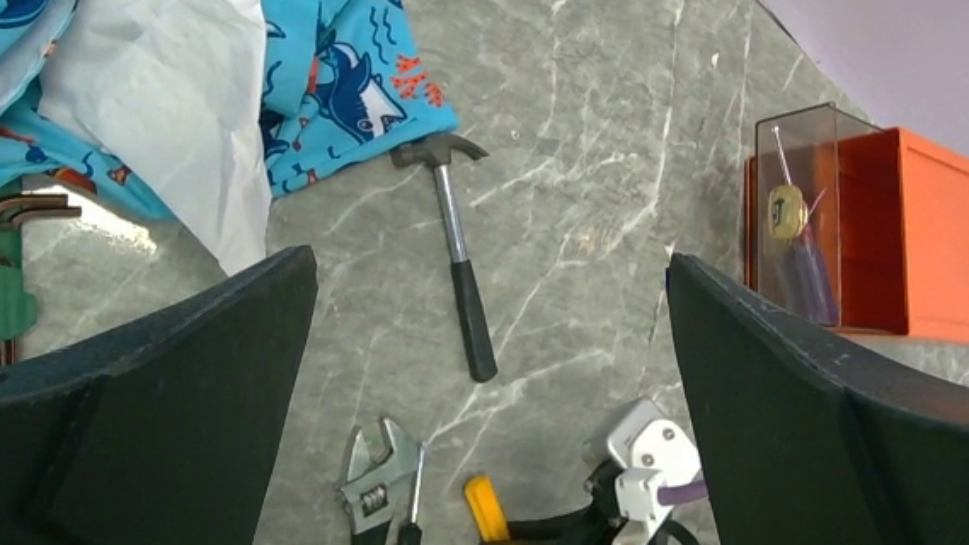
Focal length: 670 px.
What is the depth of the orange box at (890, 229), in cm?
51.9
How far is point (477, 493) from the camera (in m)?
0.428
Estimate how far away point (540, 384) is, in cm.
47.4
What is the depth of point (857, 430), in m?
0.067
